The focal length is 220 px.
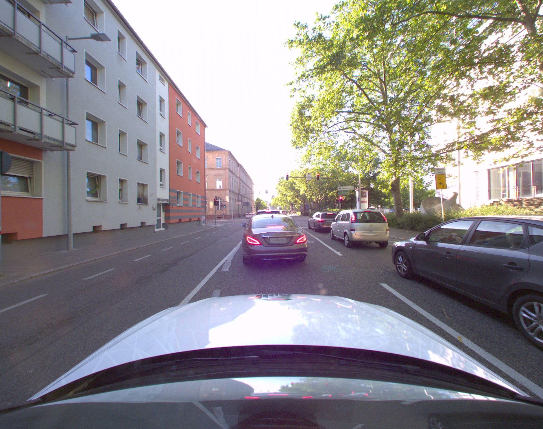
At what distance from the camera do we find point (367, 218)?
9553mm

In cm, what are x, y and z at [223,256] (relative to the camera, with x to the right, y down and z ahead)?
(-171, 144, 786)

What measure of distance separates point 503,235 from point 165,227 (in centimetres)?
1933

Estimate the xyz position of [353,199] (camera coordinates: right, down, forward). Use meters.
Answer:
(21.00, -3.95, 57.59)

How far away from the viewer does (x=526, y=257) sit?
266cm

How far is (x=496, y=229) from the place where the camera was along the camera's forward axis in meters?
3.35

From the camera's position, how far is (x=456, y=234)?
3956mm

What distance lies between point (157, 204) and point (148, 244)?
6558 mm

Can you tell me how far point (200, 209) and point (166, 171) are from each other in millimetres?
8347

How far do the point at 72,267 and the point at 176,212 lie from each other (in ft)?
42.4

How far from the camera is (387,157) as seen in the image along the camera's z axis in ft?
54.2

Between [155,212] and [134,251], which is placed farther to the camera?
[155,212]

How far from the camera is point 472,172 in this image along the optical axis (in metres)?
24.4

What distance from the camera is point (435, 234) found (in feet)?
13.9

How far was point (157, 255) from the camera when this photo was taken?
8.37 metres

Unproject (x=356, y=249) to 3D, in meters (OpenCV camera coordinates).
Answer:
(3.34, 1.34, 8.87)

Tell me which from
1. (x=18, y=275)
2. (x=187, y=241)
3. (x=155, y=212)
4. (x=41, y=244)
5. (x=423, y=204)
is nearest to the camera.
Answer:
(x=18, y=275)

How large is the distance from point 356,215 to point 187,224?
1762 centimetres

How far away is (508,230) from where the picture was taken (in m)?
3.07

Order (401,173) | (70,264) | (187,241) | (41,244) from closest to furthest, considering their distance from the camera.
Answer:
1. (70,264)
2. (41,244)
3. (187,241)
4. (401,173)

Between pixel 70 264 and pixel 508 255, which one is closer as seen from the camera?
pixel 508 255

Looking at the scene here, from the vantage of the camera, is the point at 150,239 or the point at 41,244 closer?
the point at 41,244

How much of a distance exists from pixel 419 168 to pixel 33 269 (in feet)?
85.1
